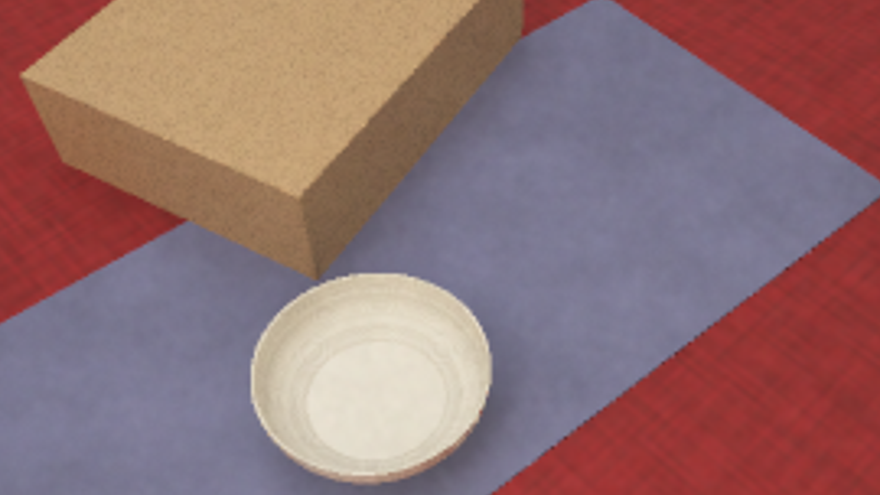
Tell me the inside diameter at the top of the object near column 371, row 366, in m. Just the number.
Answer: 0.11
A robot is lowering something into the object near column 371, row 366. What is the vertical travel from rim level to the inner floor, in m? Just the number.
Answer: 0.03
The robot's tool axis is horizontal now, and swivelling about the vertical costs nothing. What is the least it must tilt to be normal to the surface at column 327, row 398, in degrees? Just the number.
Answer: 89
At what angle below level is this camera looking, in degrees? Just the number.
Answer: 50
